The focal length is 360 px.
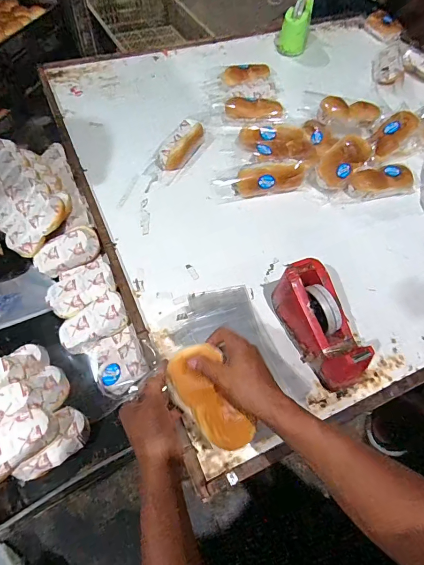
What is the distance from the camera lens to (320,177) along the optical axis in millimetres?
833

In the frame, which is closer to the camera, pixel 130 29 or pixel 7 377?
pixel 7 377

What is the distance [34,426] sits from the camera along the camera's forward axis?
571 millimetres

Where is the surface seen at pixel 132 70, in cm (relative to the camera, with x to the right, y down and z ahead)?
(-24.1, -64.7, 109.2)

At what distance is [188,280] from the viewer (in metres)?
0.704

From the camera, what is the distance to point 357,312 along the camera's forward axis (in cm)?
67.7

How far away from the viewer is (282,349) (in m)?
0.635

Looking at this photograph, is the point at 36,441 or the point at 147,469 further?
the point at 36,441

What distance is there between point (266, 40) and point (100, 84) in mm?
619

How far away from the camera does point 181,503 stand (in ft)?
1.285

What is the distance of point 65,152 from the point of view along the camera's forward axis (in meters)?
0.923

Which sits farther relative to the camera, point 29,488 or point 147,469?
point 29,488

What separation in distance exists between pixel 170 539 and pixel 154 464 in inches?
2.78

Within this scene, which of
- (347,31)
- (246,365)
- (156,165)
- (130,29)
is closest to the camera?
(246,365)

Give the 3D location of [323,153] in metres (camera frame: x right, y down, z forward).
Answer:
(0.256, -0.295, 0.821)

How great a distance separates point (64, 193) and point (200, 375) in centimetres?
57.8

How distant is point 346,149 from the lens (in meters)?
0.808

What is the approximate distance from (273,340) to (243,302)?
0.304ft

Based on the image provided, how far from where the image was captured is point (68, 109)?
0.978 meters

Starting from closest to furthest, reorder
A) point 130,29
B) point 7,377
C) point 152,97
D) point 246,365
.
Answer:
point 246,365 < point 7,377 < point 152,97 < point 130,29

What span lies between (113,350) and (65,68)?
0.908 metres

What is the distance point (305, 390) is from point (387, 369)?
0.509ft

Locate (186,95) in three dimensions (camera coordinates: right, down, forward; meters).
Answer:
(-0.072, -0.534, 1.022)
